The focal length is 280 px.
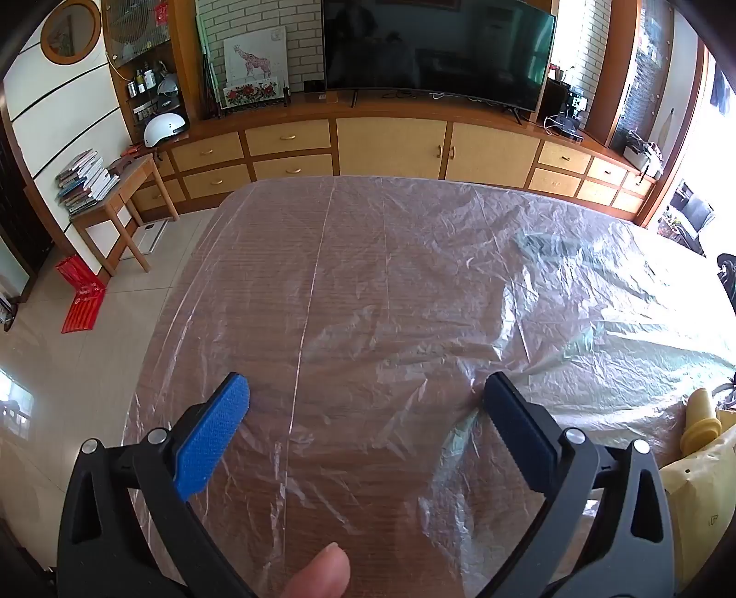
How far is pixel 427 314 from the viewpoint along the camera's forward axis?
0.426 ft

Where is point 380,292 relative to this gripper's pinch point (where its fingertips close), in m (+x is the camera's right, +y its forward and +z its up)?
(0.008, 0.007, 0.039)

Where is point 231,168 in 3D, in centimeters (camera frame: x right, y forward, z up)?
(-72.5, 129.4, 71.6)

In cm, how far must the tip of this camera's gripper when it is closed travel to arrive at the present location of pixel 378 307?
3.2

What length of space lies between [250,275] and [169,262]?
58.69 inches

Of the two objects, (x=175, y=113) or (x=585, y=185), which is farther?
(x=585, y=185)

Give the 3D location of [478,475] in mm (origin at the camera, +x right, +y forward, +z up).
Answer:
(44, 87, -67)

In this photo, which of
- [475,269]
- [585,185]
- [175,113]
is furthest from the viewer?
[585,185]

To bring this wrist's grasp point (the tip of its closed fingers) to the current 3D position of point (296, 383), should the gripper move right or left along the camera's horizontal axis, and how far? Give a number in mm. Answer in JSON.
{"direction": "left", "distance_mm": 28}

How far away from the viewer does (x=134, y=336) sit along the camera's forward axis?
0.997 m

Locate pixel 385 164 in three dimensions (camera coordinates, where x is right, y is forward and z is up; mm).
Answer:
(106, 1368, 717)

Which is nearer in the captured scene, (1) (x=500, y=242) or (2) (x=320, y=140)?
(1) (x=500, y=242)

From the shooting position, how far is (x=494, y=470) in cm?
8.8

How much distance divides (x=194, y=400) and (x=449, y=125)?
4.946 ft

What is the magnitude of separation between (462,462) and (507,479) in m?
0.022

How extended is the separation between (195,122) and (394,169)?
48.93 inches

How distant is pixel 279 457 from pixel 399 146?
4.837 ft

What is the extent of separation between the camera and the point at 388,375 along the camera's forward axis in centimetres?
11.3

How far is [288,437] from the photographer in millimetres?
97

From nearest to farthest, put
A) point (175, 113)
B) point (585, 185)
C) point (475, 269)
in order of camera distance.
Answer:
point (475, 269)
point (175, 113)
point (585, 185)

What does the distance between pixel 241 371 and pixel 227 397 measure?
0.024 meters

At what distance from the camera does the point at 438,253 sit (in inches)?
6.05

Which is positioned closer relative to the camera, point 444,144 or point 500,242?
point 500,242

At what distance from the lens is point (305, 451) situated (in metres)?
0.094

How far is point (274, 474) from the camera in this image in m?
0.088

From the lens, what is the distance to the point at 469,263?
0.150 metres

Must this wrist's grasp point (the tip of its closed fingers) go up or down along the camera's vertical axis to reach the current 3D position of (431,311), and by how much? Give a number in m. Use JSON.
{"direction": "up", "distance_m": 0.030}
